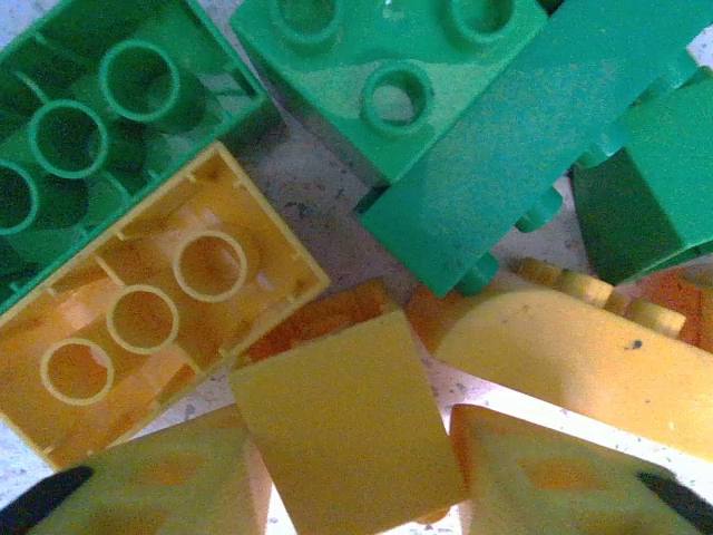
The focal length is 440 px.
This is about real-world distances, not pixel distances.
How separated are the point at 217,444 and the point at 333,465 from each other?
19 mm

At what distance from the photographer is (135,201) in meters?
0.073

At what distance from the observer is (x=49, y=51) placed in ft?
0.250

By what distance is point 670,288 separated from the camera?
105 mm

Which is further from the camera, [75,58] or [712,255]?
[712,255]

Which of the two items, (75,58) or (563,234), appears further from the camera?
(563,234)

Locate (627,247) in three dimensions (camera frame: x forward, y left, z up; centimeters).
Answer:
(8.7, -5.5, 0.4)

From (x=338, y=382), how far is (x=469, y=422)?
28 mm

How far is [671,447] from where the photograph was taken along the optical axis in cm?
7.9

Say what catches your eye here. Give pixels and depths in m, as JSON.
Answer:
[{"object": "sloped yellow brick", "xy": [345, 430], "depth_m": 0.069}]

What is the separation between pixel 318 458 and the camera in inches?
2.74

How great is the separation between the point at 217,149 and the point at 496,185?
0.046 meters

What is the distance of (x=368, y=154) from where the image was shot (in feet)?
0.200

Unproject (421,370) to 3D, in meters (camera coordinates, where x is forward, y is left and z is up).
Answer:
(0.068, -0.010, -0.016)

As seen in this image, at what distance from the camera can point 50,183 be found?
0.081 metres

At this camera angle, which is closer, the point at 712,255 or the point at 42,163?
the point at 42,163

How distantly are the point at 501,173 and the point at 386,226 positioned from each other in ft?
0.066

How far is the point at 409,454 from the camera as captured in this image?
70 millimetres
